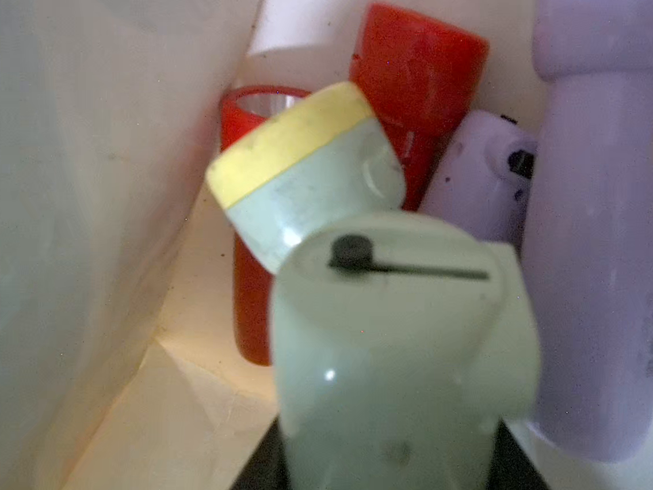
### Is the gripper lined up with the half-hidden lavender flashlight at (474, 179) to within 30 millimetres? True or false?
false

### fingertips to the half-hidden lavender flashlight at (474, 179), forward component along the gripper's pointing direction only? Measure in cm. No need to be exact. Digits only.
5

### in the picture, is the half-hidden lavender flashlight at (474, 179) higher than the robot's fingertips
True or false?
true

